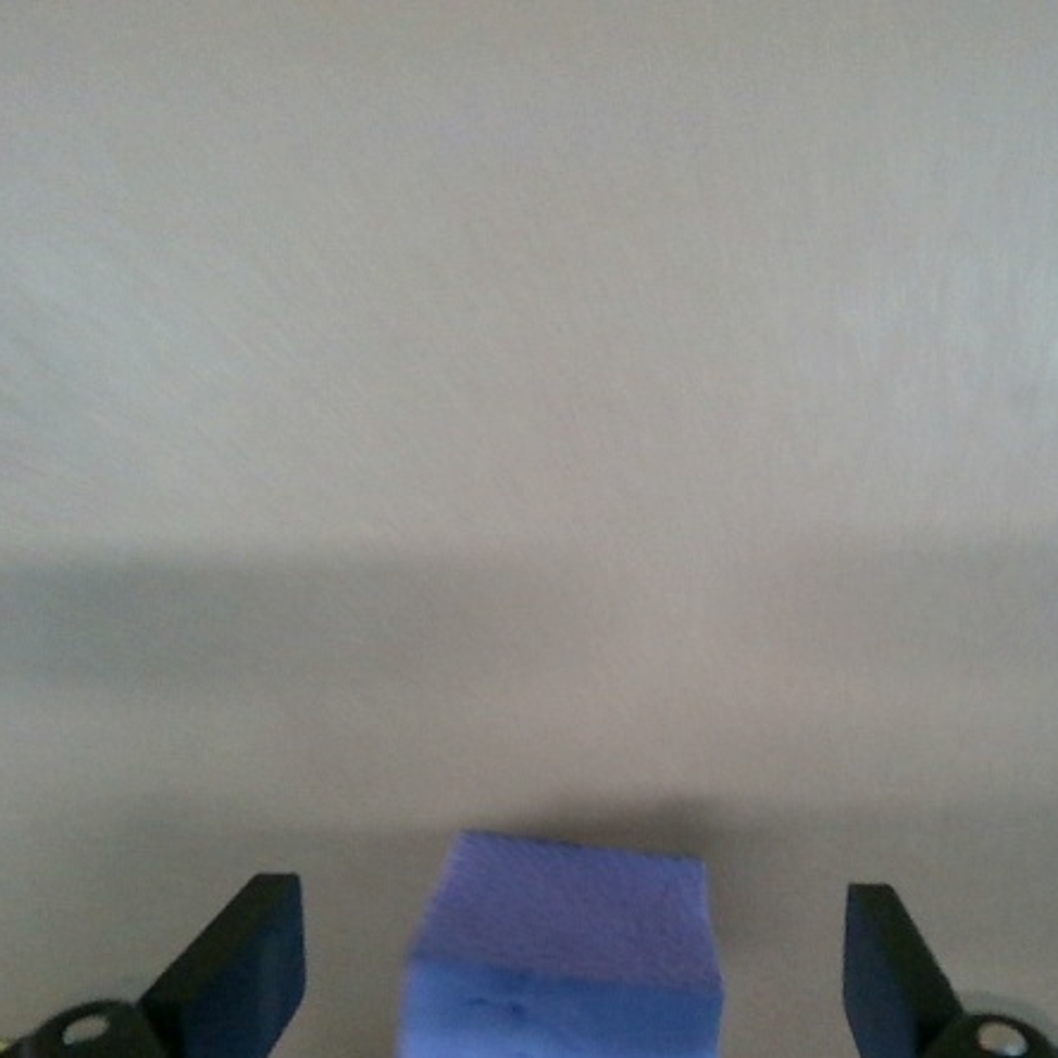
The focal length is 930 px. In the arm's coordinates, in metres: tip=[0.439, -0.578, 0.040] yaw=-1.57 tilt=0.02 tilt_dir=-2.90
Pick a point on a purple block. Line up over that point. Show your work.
Purple block: pixel (556, 1025)
Where the gripper would land: (579, 905)
Error right in the picture ≈ -0.004 m
Error up in the picture ≈ -0.014 m
Picture right, in the arm's axes = (cos(yaw), sin(yaw)) = (cos(-1.57), sin(-1.57)) = (0.001, -1.000)
Picture up, in the arm's axes = (-sin(yaw), cos(yaw)) = (1.000, 0.001)
Move = error right × picture right + error up × picture up = -0.004 × (0.001, -1.000) + (-0.014) × (1.000, 0.001) = (-0.014, 0.004) m
Goal = tip + move = (0.439, -0.578) + (-0.014, 0.004) = (0.425, -0.574) m
Distance to move = √((-0.014)² + 0.004²) = 0.015 m
Lined up before moving (within 0.02 m)? 0.015 < 0.02, so yes
